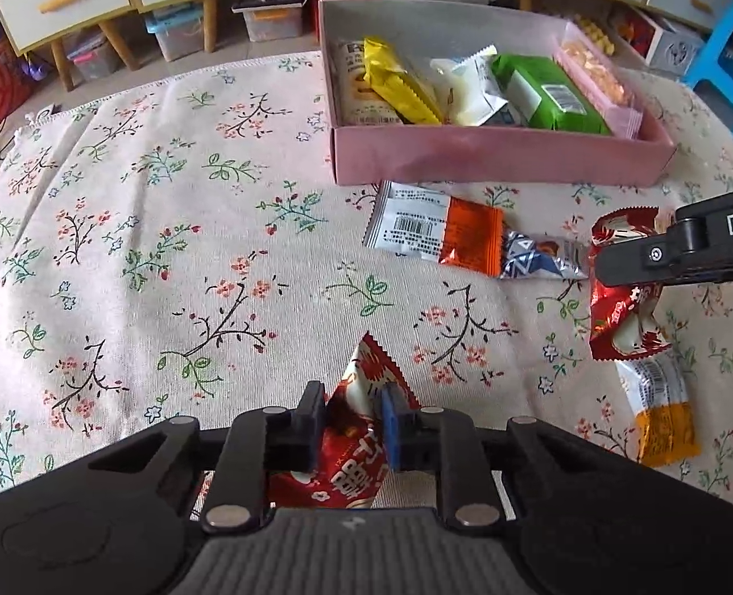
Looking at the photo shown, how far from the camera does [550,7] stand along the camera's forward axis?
3.400 ft

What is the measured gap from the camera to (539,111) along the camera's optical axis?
9.99 inches

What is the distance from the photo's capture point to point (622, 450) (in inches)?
7.04

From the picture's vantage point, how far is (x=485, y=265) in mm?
222

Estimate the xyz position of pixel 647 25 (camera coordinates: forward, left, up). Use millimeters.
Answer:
(926, -924, 875)

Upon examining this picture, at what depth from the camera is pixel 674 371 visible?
189 mm

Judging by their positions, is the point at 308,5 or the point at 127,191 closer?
the point at 127,191

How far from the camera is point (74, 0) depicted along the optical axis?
64.4cm

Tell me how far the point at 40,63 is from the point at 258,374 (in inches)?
50.23

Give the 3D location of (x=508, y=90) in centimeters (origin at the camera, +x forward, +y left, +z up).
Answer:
(27.9, -10.8, 15.5)

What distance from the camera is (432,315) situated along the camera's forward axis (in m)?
0.213

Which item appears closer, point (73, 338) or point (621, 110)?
point (73, 338)

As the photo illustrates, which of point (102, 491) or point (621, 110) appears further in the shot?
point (621, 110)

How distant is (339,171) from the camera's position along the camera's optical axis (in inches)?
9.50

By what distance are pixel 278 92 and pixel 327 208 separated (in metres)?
0.131

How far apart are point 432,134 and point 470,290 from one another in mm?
89

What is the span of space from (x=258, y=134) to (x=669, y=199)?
32.0 centimetres

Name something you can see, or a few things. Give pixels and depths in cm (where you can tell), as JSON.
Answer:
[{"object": "red snack packet", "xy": [355, 453]}, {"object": "cloth-covered table", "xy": [127, 248], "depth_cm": 22.7}]
